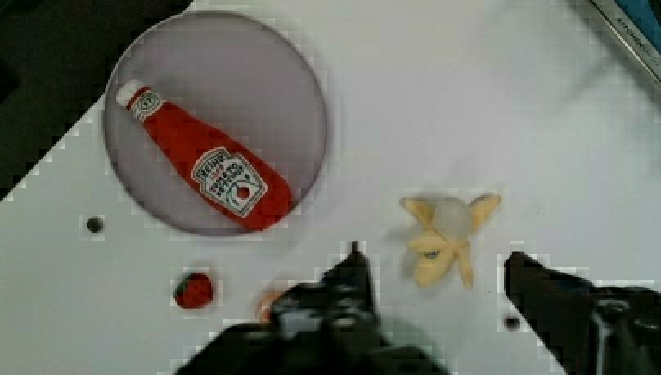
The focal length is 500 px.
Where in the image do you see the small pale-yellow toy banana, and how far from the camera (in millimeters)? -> 445,236, 580 millimeters
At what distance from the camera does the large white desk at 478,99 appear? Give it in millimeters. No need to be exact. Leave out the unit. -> 588
